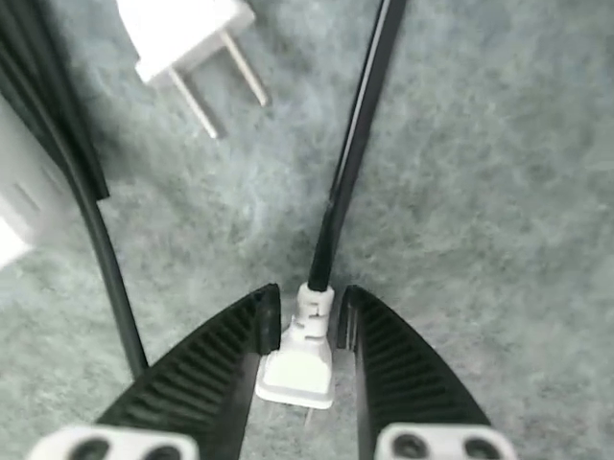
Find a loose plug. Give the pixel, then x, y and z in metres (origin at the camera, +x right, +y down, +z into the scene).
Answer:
(187,39), at (-0.023, -0.038, 0.088)

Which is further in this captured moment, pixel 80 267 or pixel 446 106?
pixel 80 267

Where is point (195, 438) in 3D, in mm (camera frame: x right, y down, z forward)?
(-19, 37, 77)

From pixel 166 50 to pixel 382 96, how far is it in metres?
0.05

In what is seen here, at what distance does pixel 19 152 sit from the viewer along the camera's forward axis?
99 mm

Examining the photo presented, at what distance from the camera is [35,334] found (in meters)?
0.14

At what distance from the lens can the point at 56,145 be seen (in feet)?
0.34

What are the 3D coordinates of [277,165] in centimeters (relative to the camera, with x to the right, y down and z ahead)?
(-0.7, -1.6, 11.4)

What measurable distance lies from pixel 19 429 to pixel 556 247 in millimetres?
202

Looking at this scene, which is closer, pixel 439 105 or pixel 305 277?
pixel 439 105

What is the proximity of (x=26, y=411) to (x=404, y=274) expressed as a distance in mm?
149

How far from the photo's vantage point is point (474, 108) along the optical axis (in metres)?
0.10

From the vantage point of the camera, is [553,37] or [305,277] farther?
[305,277]

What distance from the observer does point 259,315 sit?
11.5 centimetres

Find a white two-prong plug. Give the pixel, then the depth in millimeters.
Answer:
[299,359], 127 millimeters

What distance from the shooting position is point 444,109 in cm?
10.5

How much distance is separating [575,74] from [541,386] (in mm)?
105

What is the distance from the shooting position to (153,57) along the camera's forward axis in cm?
9.0

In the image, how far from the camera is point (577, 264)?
0.412ft
